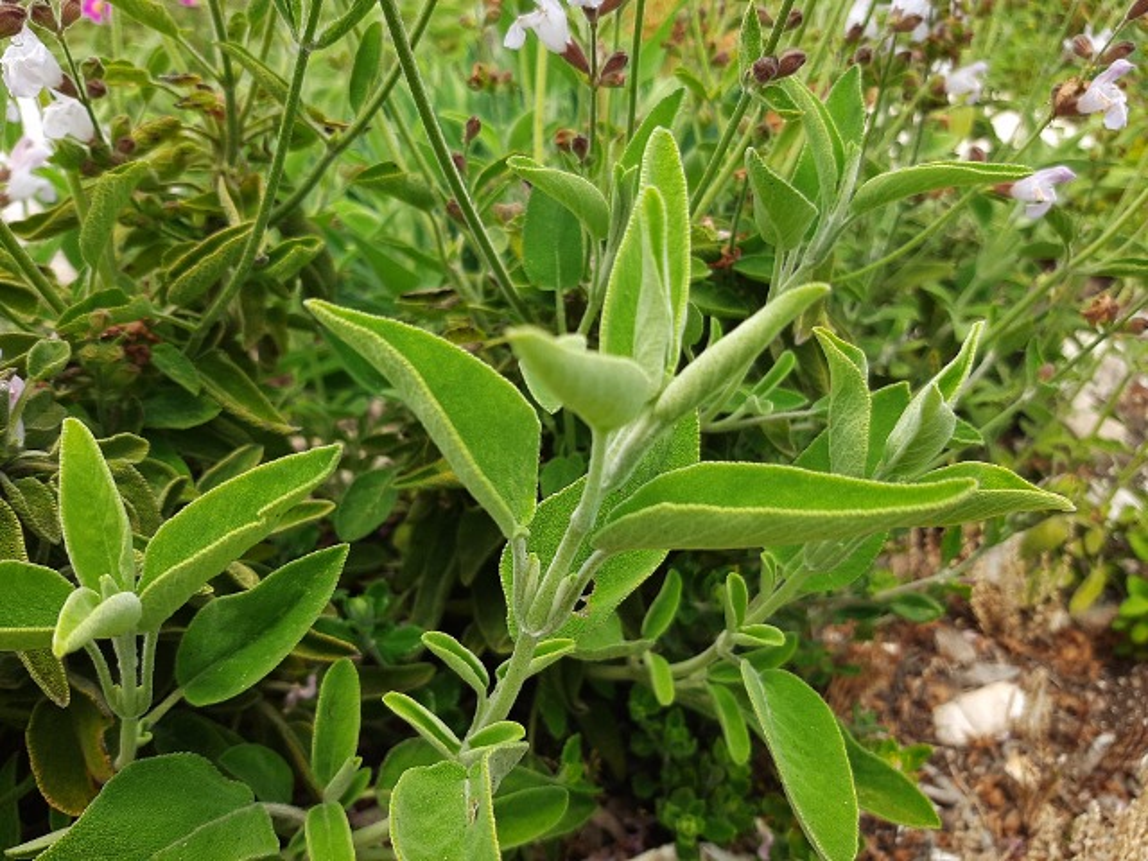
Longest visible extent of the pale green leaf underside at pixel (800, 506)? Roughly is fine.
~0.08 m
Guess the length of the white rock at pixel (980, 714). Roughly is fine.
~0.04 m
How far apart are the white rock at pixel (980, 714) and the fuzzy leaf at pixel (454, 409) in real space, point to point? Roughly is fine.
~0.42 m
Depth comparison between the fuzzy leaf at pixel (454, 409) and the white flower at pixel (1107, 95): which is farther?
the white flower
